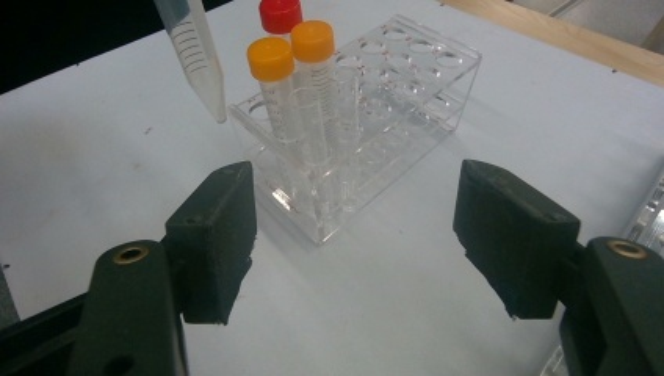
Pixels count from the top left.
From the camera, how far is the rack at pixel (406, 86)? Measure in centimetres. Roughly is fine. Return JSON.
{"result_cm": 22}
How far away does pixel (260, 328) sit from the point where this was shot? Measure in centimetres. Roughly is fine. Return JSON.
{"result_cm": 20}
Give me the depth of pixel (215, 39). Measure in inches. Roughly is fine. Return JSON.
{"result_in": 15}
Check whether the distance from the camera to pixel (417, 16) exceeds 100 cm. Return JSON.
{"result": false}
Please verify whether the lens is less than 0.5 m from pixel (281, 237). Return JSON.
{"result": true}
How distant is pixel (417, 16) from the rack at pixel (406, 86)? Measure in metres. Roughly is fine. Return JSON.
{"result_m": 0.24}
